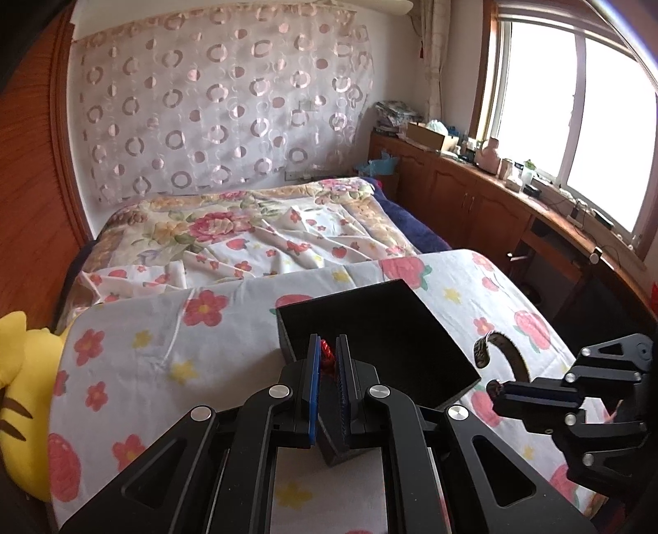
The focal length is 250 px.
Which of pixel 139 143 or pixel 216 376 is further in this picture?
pixel 139 143

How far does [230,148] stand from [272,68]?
678 mm

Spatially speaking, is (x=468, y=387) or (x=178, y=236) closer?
(x=468, y=387)

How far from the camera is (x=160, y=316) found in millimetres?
244

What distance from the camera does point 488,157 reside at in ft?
4.035

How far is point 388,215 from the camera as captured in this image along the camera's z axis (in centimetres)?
110.2

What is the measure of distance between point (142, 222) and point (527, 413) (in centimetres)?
119.1

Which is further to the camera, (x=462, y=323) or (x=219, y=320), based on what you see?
(x=462, y=323)

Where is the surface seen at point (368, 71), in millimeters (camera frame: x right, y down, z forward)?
(316, -1661, 1492)

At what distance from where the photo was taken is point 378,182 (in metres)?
1.376

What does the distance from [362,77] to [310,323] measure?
211.3 centimetres

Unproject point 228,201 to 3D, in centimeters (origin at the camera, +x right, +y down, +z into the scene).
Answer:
(-47.0, -36.4, 108.5)

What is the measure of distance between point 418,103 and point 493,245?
56.48 inches

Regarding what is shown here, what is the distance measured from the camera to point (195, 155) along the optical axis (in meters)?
1.481

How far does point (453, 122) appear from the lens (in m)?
1.543

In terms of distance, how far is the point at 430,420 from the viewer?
68 millimetres

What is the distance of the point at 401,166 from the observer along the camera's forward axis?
1.717 metres
